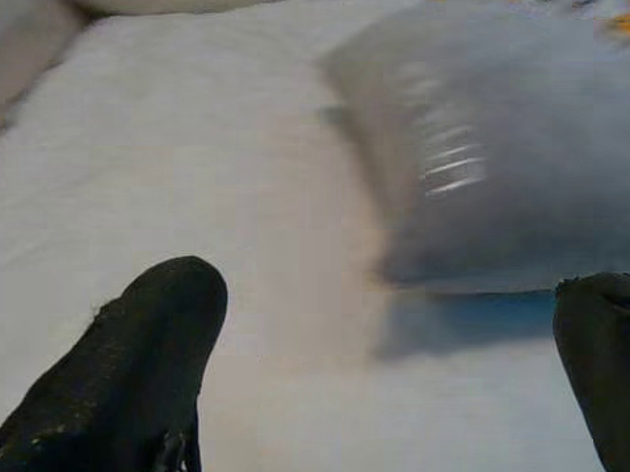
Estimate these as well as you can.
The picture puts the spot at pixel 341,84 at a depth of fifty-three centimetres.
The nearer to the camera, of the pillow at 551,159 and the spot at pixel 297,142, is the pillow at 551,159.
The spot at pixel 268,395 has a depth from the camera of thirty-two centimetres.
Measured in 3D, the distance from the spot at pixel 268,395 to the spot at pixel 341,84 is thirty-three centimetres.
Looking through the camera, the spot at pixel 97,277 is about forty-three centimetres away.
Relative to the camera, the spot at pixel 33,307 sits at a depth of forty centimetres.
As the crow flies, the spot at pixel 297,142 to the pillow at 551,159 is thirty-five centimetres.
